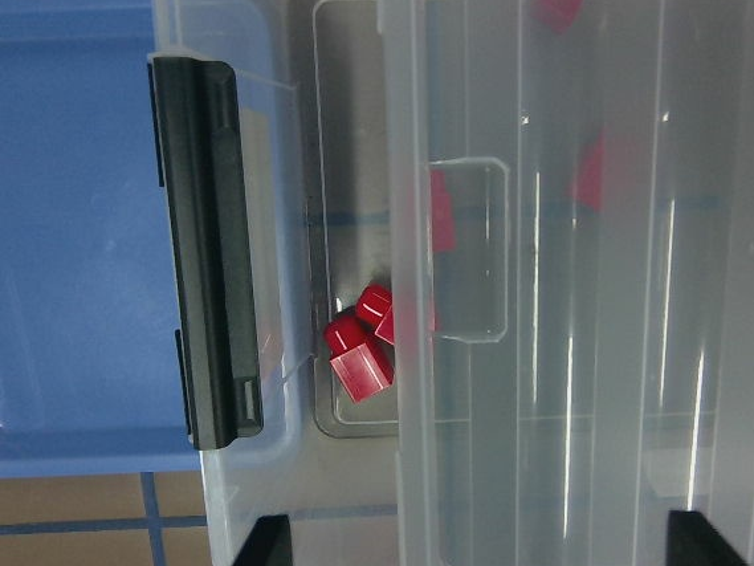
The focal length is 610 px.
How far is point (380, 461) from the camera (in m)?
0.48
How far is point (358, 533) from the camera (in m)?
0.50
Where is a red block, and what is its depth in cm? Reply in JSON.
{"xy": [363, 369], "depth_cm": 43.0}
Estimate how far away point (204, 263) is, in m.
0.28
